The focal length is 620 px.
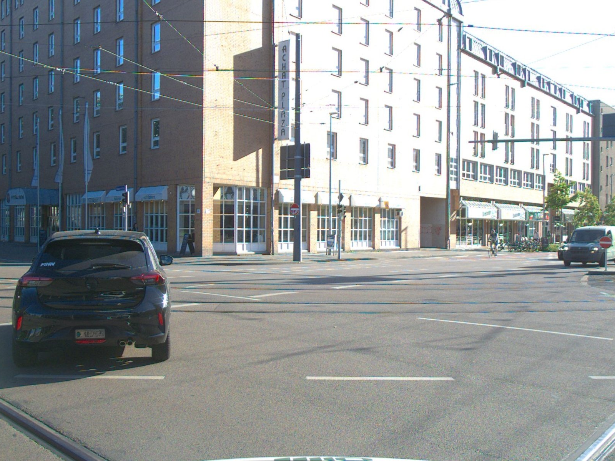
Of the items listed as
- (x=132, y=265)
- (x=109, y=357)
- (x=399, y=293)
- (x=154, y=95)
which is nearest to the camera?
(x=132, y=265)

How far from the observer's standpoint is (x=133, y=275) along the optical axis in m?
6.43

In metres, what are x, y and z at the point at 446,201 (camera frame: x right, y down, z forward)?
(12.41, -2.44, 55.87)

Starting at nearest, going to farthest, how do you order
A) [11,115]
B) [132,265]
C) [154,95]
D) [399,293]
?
[132,265], [399,293], [154,95], [11,115]

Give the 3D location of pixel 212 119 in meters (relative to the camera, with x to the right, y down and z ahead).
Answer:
(-5.23, -5.83, 34.00)

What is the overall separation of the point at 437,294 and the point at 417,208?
1483 inches

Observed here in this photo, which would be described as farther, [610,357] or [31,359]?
[610,357]

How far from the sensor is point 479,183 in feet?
200

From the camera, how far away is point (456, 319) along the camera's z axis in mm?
10458

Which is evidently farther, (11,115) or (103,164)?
(11,115)

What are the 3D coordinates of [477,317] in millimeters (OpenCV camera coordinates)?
(2876, 1415, 10615)

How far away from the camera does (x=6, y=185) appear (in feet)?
185

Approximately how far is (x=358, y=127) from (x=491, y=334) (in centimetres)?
3657

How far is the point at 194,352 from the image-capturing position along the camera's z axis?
770 cm

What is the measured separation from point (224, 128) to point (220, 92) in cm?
185

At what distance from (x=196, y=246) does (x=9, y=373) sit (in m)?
27.6

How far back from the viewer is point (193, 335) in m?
9.04

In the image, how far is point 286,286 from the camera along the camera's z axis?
652 inches

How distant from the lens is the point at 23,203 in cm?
4534

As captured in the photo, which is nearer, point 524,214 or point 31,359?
point 31,359

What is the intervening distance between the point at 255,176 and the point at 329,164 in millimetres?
5412

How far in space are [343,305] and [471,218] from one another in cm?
5195

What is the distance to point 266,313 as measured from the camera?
37.3 feet
